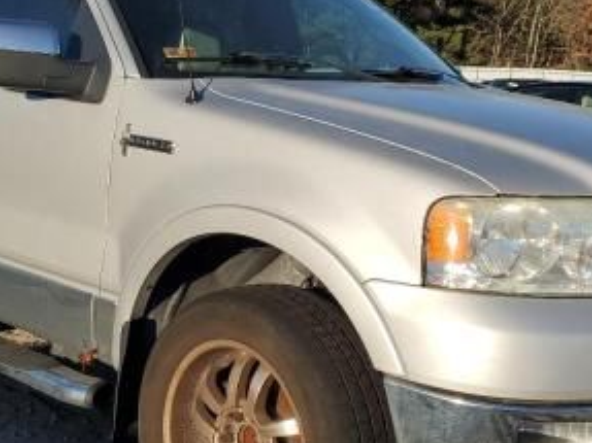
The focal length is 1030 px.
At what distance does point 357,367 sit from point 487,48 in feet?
188

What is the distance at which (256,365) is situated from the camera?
9.70ft

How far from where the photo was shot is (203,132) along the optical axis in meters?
3.07

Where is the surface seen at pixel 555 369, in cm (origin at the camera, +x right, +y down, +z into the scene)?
(62, 35, 246)

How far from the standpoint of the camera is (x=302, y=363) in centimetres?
267

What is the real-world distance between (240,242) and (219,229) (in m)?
0.18

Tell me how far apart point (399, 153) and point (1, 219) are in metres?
1.73

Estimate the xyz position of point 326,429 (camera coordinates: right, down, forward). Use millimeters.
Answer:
(78, 531, 2623)

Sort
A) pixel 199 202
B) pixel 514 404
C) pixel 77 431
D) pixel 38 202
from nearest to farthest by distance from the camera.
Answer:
pixel 514 404 < pixel 199 202 < pixel 38 202 < pixel 77 431

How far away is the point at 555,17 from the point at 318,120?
194 ft

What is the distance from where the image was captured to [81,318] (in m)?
3.47

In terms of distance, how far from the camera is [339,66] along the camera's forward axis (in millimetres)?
3899

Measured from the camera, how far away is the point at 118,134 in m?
3.33

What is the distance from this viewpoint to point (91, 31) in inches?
140

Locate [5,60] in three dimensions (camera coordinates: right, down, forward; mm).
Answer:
(-937, -518, 3280)

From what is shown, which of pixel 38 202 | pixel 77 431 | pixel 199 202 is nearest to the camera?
pixel 199 202

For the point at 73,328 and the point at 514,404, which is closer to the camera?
the point at 514,404

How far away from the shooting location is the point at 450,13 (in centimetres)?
5079

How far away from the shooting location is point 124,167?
10.8ft

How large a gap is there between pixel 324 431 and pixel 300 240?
508 millimetres

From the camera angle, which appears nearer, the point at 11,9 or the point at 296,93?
the point at 296,93

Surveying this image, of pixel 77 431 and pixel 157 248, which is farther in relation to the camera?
pixel 77 431

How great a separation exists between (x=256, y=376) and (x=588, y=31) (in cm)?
6003
